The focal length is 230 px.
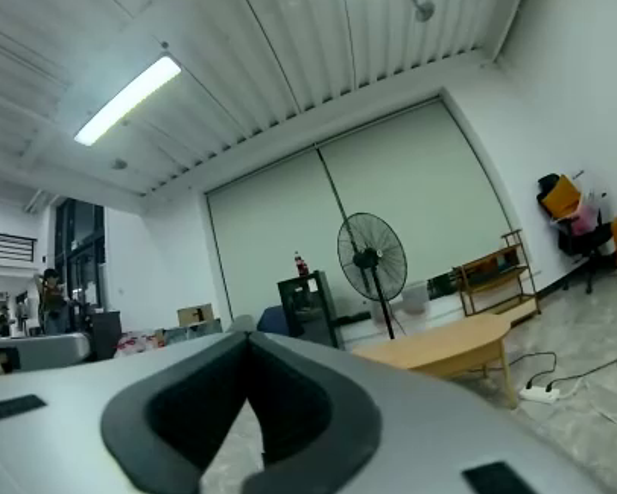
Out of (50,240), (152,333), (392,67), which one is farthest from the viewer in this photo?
(50,240)

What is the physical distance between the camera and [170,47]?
1179 millimetres

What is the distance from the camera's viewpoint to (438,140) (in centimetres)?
251.3

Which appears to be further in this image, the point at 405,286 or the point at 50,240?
the point at 50,240

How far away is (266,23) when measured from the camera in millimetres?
1332

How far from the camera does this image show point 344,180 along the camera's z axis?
2.732 metres

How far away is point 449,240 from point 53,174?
4.565 metres

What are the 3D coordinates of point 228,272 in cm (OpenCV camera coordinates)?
(-106.0, 36.4, 296.4)

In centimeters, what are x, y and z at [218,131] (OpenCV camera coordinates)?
(-104.0, -139.1, 238.7)

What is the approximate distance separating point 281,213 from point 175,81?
1.900 metres

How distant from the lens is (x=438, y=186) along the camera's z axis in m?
2.485

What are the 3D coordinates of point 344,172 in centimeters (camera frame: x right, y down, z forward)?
(45.0, -88.7, 273.3)

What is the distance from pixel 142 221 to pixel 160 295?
4.325ft

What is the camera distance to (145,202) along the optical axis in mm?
3076

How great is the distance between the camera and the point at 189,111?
1907 mm

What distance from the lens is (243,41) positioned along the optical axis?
141.9 cm

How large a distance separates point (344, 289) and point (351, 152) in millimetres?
1627

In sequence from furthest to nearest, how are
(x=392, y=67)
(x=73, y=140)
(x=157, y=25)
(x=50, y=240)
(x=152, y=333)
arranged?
(x=50, y=240) → (x=152, y=333) → (x=392, y=67) → (x=73, y=140) → (x=157, y=25)

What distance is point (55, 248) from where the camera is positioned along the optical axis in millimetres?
4362

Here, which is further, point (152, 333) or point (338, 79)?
point (152, 333)

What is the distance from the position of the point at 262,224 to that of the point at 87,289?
15.482ft

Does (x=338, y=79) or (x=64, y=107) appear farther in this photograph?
(x=338, y=79)

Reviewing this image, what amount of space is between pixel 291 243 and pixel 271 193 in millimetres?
717
